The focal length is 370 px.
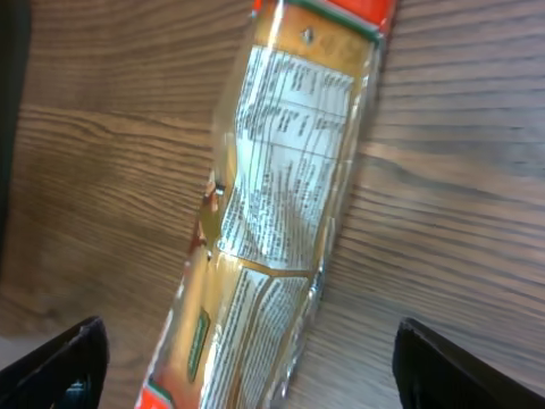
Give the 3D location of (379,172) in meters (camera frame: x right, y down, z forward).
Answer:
(0.051, -0.015, 0.179)

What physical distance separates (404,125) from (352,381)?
0.128 meters

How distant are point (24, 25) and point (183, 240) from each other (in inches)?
8.99

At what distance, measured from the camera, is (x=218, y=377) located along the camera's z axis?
0.505ft

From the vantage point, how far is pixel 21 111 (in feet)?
0.985

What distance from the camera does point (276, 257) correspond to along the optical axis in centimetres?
15.2

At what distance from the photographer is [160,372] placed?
0.167m

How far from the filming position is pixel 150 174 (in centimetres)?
24.0

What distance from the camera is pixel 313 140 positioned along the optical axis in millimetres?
150

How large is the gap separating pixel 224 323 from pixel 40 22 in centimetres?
29.2

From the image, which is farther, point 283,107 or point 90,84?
point 90,84

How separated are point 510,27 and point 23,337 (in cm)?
40.0

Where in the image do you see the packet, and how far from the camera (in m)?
[275, 227], 0.150 m

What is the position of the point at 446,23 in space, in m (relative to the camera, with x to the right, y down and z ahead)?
(0.076, -0.079, 0.165)

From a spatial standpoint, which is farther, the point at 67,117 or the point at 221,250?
the point at 67,117

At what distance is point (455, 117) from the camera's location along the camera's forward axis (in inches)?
6.49

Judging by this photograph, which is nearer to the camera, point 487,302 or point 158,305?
point 487,302

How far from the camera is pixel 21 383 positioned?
0.059m
